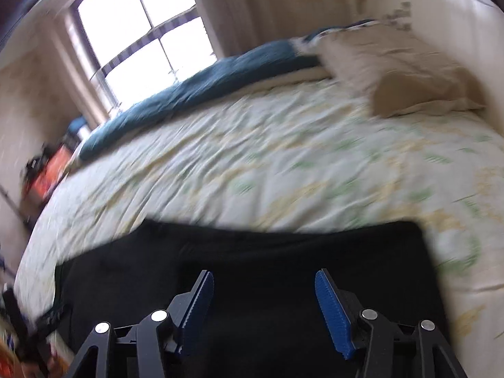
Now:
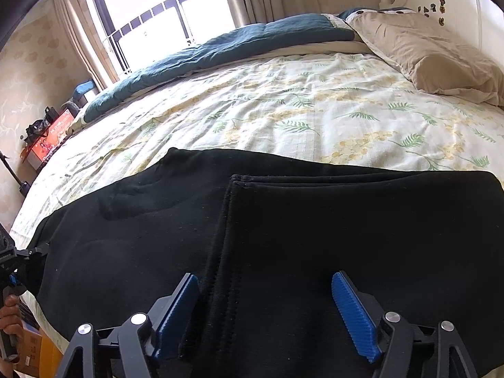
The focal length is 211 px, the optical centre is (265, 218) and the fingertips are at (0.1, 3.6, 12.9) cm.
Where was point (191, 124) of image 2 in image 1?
[166, 183]
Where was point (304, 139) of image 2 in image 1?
[245, 201]
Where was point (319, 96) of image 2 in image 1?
[269, 146]
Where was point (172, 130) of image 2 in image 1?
[152, 187]
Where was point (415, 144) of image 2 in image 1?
[346, 191]
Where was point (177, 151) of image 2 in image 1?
[149, 222]
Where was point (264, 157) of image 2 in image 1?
[205, 231]
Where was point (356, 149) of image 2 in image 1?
[284, 208]
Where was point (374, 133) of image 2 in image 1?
[307, 186]
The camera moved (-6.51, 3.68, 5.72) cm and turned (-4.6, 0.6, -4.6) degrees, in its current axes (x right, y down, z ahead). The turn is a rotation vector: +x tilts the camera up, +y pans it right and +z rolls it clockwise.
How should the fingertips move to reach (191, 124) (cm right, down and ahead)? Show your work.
Match in image 1: (166, 183)
Lens distortion: too large to triangulate
Depth: about 27.4 cm
Right of the camera: about -10.9 cm
Down from the camera: about -13.8 cm
Offset = (right, down, depth) - fingertips = (-10.9, -13.8, 27.4) - (0.1, 3.6, 12.9) = (-11.0, -17.4, 14.5) cm
Between the fingers? no
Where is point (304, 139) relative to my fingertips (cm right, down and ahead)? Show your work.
Match in image 1: (245, 201)
Lens distortion: small
Without the rotation = (245, 201) rotated by (4.6, -0.6, 4.6) degrees = (245, 182)
Disparity in x = 245 - 304 = -59 px
Pixels from centre = 245 - 265 = -20 px
Depth = (focal length * move right - pixels from centre * move ahead) / disparity = (211 * (-6.51) - (-20) * 5.72) / (-59) = (-1373.61 - (-114.4)) / (-59) = -1259.21 / (-59) = 21.3 cm
Right of the camera: about 4.2 cm
Down from the camera: about -8.5 cm
Offset = (right, down, depth) - fingertips = (4.2, -8.5, 21.3) - (0.1, 3.6, 12.9) = (4.1, -12.1, 8.4) cm
Between the fingers? no
